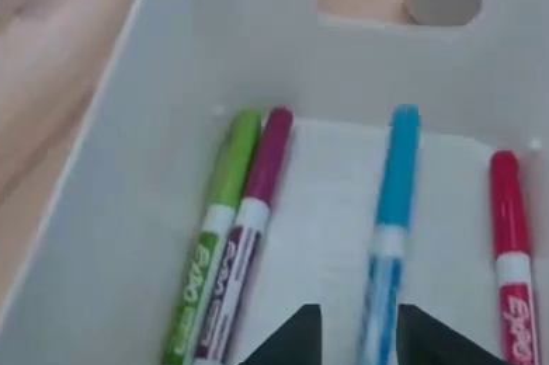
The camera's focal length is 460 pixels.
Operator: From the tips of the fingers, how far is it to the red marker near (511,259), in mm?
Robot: About 76mm.
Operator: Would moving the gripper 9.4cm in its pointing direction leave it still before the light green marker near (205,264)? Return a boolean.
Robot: False
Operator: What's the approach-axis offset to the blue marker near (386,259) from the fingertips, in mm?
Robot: 54mm forward.
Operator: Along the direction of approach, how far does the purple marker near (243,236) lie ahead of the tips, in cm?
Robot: About 5.8cm along the axis.
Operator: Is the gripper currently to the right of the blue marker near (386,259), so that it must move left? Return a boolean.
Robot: False
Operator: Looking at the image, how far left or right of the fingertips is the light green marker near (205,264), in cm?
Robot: Roughly 5.0cm to the left for the light green marker near (205,264).
